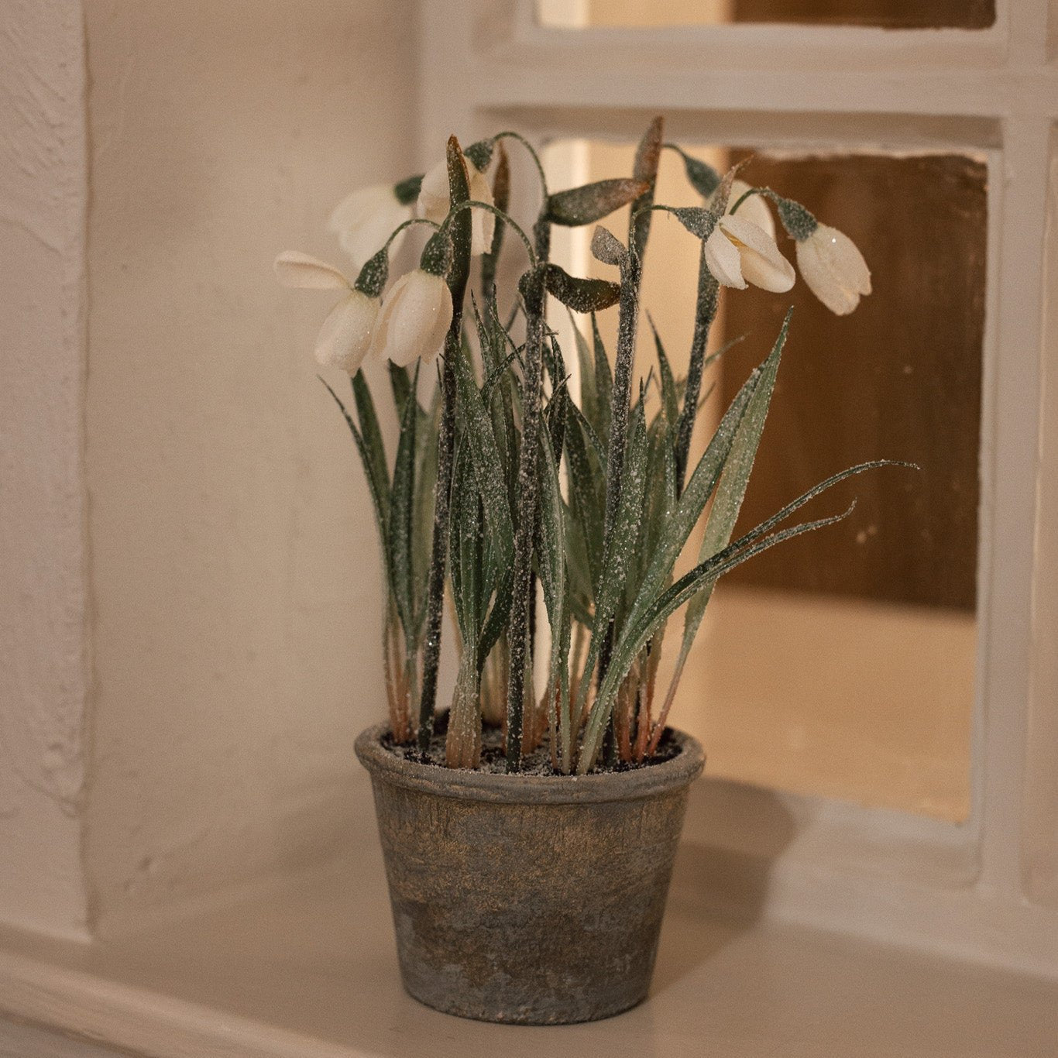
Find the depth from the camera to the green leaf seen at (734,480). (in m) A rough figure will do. 0.62 meters
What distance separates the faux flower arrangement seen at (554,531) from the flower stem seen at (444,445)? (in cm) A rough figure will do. 4 centimeters
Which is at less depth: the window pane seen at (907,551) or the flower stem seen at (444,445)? the flower stem
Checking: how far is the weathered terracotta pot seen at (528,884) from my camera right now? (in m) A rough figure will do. 0.60 meters
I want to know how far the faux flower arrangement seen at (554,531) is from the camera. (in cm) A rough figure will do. 60 centimeters
